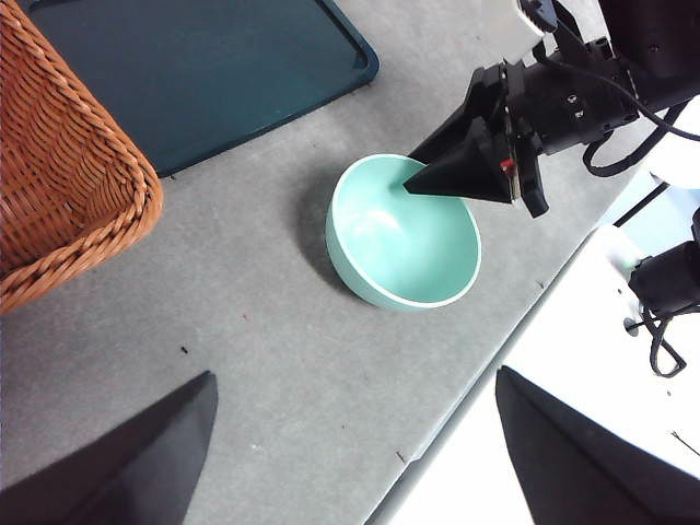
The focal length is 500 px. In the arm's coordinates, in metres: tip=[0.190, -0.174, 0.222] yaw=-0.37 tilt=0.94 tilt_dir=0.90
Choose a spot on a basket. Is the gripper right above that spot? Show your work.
Basket: pixel (55, 175)
Spot straight below the gripper: (230, 479)
Offset right in the image ≈ -0.127 m
Offset up in the image ≈ 0.159 m
Image right, in the arm's axes = (cos(yaw), sin(yaw)) = (cos(-0.37), sin(-0.37)) = (0.932, -0.362)
Image up, in the arm's axes = (-sin(yaw), cos(yaw)) = (0.362, 0.932)
Move = offset right * image right + offset up * image up = -0.127 * (0.932, -0.362) + 0.159 * (0.362, 0.932) = (-0.061, 0.194) m
Goal = tip + move = (0.190, -0.174) + (-0.061, 0.194) = (0.129, 0.020) m
Distance to move = sqrt((-0.061)^2 + 0.194^2) = 0.203 m
Lined up (within 0.02 m)? 0.203 >= 0.02, so no
